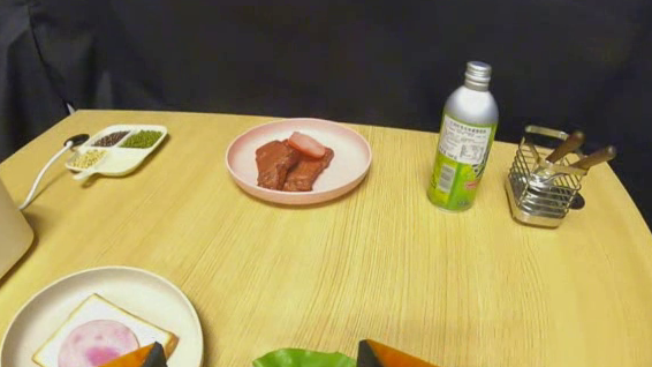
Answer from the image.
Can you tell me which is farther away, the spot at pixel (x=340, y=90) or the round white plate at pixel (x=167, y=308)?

The spot at pixel (x=340, y=90), it's more distant.

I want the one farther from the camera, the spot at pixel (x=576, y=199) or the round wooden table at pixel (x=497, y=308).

Probably the spot at pixel (x=576, y=199).

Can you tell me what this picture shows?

A light wooden table set with plates of food, a sectioned tray, a bottle and a wire utensil basket, in front of a dark cloth, with orange-and-black gripper tips at the bottom edge.

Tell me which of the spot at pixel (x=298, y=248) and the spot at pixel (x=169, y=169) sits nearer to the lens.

the spot at pixel (x=298, y=248)

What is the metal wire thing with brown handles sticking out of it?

It's a small wire basket holding utensils with brown handles.

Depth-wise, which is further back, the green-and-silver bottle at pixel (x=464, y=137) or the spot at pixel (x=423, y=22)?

I'd go with the spot at pixel (x=423, y=22).

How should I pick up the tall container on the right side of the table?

Grip it around the body, keeping it upright.

